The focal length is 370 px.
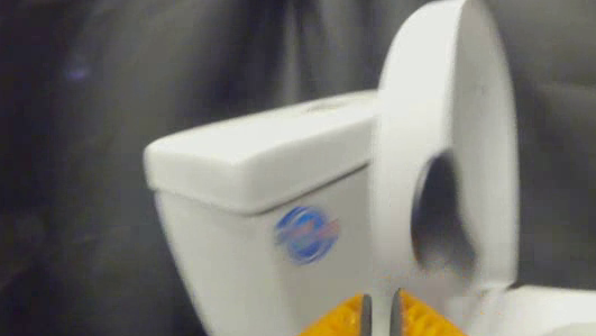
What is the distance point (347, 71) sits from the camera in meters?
0.677

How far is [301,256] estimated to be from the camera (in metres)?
0.209

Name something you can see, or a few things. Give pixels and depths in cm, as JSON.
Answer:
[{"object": "boxy white cistern", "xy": [260, 189], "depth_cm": 18.3}, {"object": "draped black cloth wall", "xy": [103, 20], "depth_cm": 51.0}]

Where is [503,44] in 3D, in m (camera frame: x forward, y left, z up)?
(0.557, -0.362, 0.261)

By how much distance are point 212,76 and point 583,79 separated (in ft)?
2.085

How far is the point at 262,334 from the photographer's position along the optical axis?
233 millimetres

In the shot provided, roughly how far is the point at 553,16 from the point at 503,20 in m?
0.098

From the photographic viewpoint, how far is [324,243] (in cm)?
22.3

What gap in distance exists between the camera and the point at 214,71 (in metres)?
0.589

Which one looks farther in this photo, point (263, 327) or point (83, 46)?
point (83, 46)

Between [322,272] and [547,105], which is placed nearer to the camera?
[322,272]

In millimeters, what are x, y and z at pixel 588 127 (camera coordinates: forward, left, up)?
(487, -494, 80)

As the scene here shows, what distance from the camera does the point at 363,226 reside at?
9.94 inches

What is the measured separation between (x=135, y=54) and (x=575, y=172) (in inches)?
31.22

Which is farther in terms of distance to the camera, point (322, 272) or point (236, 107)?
point (236, 107)

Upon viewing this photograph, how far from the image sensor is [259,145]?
0.603 ft

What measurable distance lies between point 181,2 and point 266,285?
1.828 feet

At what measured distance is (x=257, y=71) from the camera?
2.103ft
